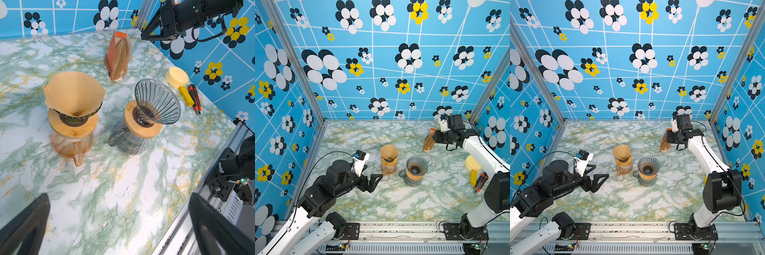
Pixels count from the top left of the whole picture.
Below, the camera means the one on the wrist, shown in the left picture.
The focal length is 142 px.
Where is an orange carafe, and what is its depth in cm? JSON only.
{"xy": [70, 143], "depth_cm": 30.1}
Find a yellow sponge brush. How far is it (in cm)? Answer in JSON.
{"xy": [176, 76], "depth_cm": 63.1}
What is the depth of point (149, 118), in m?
0.294
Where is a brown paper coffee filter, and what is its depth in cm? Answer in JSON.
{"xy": [73, 92], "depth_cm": 28.7}
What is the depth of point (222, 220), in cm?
7.4
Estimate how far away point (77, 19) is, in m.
0.628
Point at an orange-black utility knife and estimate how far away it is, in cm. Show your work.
Pixel: (195, 99)
Edges: (190, 84), (200, 114)
Apparent span = sqrt((200 - 190)^2 + (114 - 84)^2) = 32 px
Actual span ≈ 14.3 cm
Distance = focal length * actual span / apparent span = 142 * 14.3 / 32 = 63.5 cm
